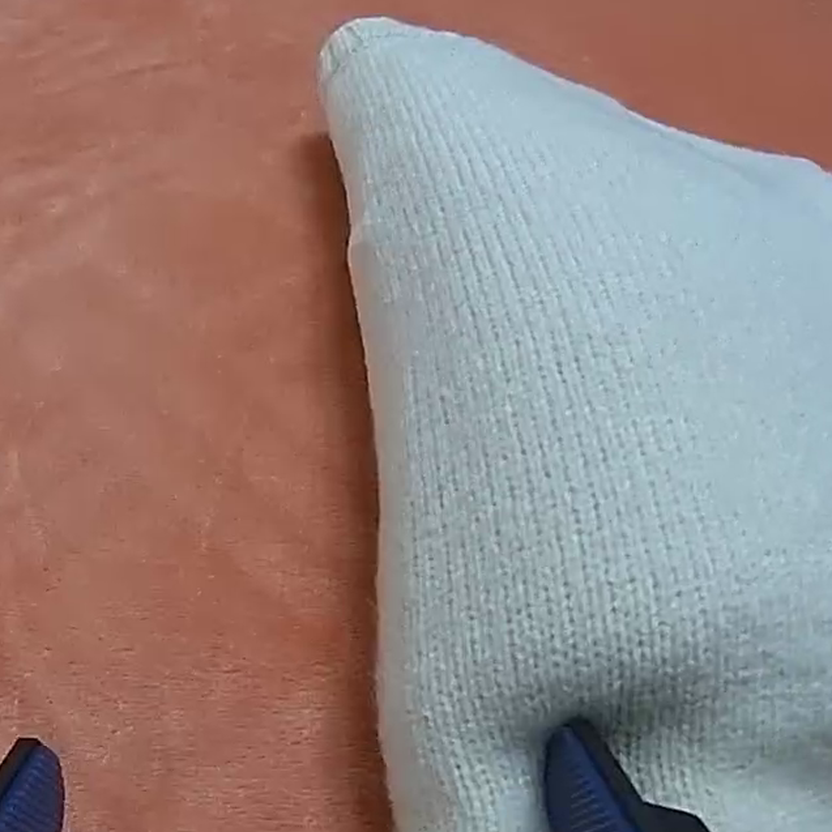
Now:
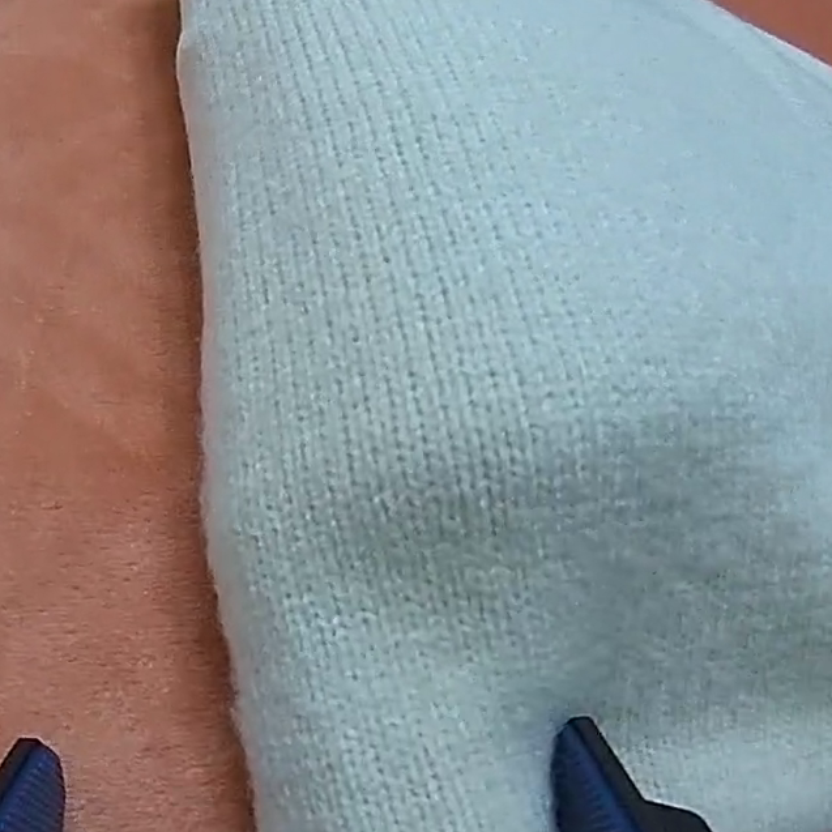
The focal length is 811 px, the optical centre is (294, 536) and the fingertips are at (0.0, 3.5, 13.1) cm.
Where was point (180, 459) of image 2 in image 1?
[351, 633]
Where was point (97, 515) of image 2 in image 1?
[273, 682]
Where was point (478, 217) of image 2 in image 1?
[626, 435]
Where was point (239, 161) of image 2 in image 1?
[416, 367]
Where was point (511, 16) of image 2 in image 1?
[656, 229]
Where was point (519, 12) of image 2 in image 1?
[663, 224]
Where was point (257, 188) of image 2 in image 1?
[434, 397]
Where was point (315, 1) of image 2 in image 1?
[482, 212]
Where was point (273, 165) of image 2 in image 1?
[448, 375]
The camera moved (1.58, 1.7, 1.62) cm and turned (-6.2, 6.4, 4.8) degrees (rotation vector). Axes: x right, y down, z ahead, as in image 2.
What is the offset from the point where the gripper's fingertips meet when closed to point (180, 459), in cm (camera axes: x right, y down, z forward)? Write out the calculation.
In image 1: (351, 633)
Lens distortion: small
Corrected for the turn = (351, 633) rotated by (6.2, -6.4, -4.8) degrees = (264, 543)
Parallax in x = 264 - 180 = 84 px
Pixels from centre = 264 - 294 = -30 px
Depth = (focal length * move right - pixels from centre * move ahead) / parallax = (811 * 1.58 - (-30) * 1.62) / 84 = (1281.38 - (-48.6)) / 84 = 1329.98 / 84 = 15.8 cm
Right of the camera = (x - centre x) * depth / focal length = (180 - 294) * 15.8 / 811 = -2.2 cm
Down from the camera = (y - centre y) * depth / focal length = (459 - 536) * 15.8 / 811 = -1.5 cm
Offset = (right, down, depth) - fingertips = (-2.2, -1.5, 15.8) - (0.0, 3.5, 13.1) = (-2.2, -5.0, 2.7) cm
Between the fingers? no
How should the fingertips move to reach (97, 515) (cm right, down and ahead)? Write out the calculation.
In image 1: (273, 682)
Lens distortion: small
Corrected for the turn = (273, 682) rotated by (6.2, -6.4, -4.8) degrees = (191, 599)
Parallax in x = 191 - 97 = 94 px
Pixels from centre = 191 - 294 = -103 px
Depth = (focal length * move right - pixels from centre * move ahead) / parallax = (811 * 1.58 - (-103) * 1.62) / 94 = (1281.38 - (-166.86)) / 94 = 1448.24 / 94 = 15.4 cm
Right of the camera = (x - centre x) * depth / focal length = (97 - 294) * 15.4 / 811 = -3.7 cm
Down from the camera = (y - centre y) * depth / focal length = (515 - 536) * 15.4 / 811 = -0.4 cm
Offset = (right, down, depth) - fingertips = (-3.7, -0.4, 15.4) - (0.0, 3.5, 13.1) = (-3.7, -3.9, 2.3) cm
Between the fingers? no
